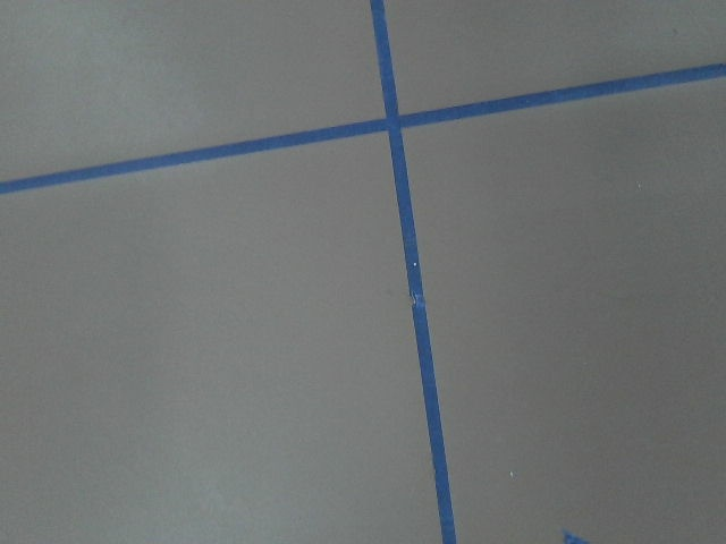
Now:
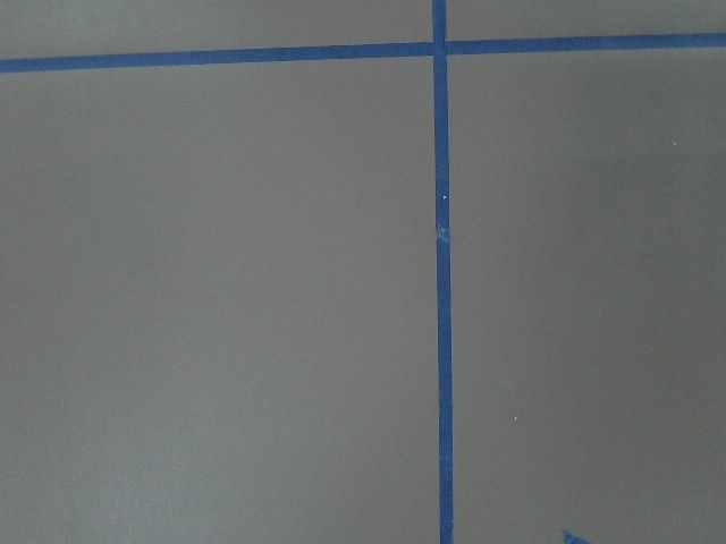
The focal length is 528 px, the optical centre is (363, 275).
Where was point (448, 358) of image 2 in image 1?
[438, 422]
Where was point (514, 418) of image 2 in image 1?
[511, 476]
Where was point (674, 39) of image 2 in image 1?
[624, 82]
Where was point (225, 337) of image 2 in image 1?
[221, 420]
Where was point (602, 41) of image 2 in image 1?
[552, 94]
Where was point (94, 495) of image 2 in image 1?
out of view
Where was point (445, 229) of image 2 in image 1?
[419, 295]
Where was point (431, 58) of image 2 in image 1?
[387, 133]
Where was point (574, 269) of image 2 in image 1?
[552, 321]
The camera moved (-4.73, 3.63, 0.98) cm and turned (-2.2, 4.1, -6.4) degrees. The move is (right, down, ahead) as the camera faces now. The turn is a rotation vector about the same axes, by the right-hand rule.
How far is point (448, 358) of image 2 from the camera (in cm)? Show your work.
Same point in image 1: (438, 422)
Lens distortion: small
Without the rotation = (438, 422) rotated by (2.2, -4.1, 6.4) degrees = (384, 405)
Shift in x = 384 − 448 = -64 px
Pixels from centre = 384 − 363 = 21 px
Depth = (focal length × move right − pixels from centre × move ahead) / shift = (528 × (-4.73) − 21 × 0.98) / (-64) = (-2497.44 − 20.58) / (-64) = -2518.02 / (-64) = 39.3 cm
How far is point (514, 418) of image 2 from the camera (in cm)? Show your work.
Same point in image 1: (511, 476)
Lens distortion: small
Without the rotation = (511, 476) rotated by (2.2, -4.1, 6.4) degrees = (448, 463)
Shift in x = 448 − 514 = -66 px
Pixels from centre = 448 − 363 = 85 px
Depth = (focal length × move right − pixels from centre × move ahead) / shift = (528 × (-4.73) − 85 × 0.98) / (-66) = (-2497.44 − 83.3) / (-66) = -2580.74 / (-66) = 39.1 cm
